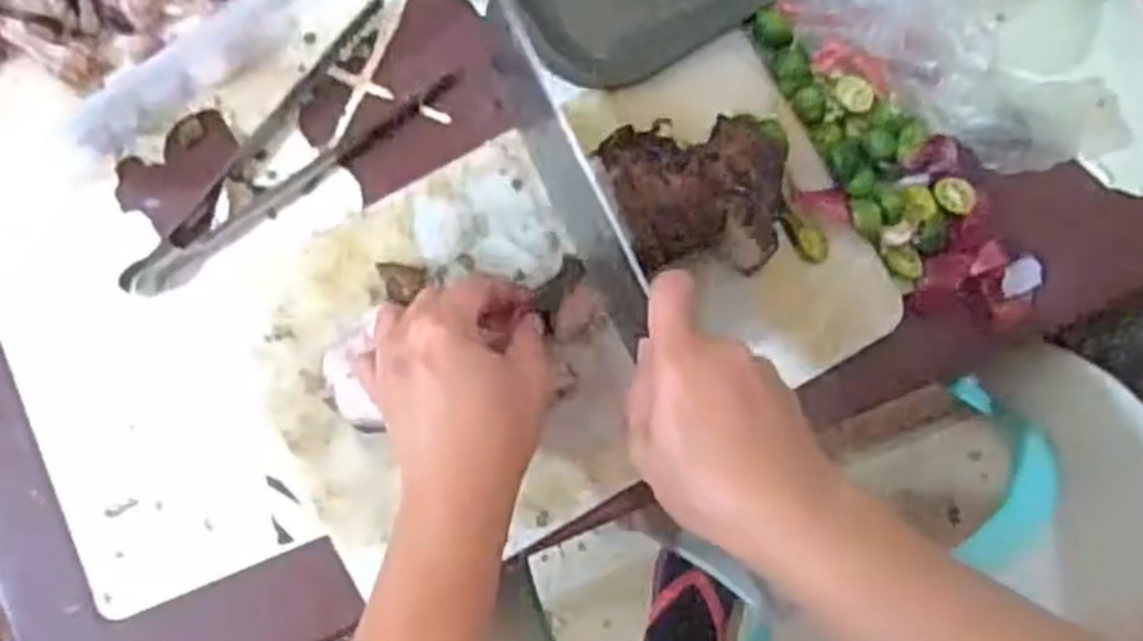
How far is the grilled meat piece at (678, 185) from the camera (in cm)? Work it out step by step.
Endpoints: (592, 155), (788, 155)
Real span ≈ 10.3 cm
Span in pixels = 788 - 592 = 196 px
Focal length ≈ 990 px
Depth = focal length × real span / span in pixels = 990 × 10.3 / 196 = 52.0 cm
